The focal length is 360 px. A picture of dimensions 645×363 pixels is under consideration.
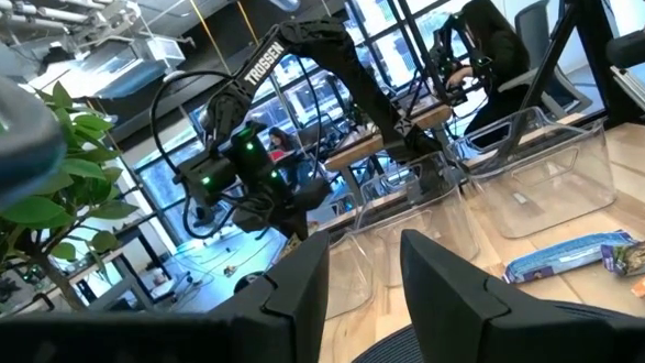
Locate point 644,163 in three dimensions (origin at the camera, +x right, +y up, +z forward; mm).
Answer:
(460, 26, 488)

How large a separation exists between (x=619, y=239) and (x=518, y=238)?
0.409 feet

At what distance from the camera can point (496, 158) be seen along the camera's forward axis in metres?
0.689

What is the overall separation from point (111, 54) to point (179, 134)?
4.159 feet

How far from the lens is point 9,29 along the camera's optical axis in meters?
2.982

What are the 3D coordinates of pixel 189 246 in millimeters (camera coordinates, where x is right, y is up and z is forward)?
(-1937, -955, 5237)

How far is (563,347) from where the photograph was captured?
3.9 centimetres

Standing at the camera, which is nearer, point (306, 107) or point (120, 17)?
point (120, 17)

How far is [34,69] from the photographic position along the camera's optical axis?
10.775 ft

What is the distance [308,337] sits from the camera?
0.073 metres

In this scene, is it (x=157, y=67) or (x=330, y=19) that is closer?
(x=330, y=19)

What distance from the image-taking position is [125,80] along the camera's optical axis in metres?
4.373

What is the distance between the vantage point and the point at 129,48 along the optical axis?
394.0cm

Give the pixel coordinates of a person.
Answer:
(486, 40)

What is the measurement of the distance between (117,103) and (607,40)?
5378 millimetres

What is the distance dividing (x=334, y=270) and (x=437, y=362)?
615mm

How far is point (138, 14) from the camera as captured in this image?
3.742 metres

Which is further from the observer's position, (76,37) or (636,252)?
(76,37)
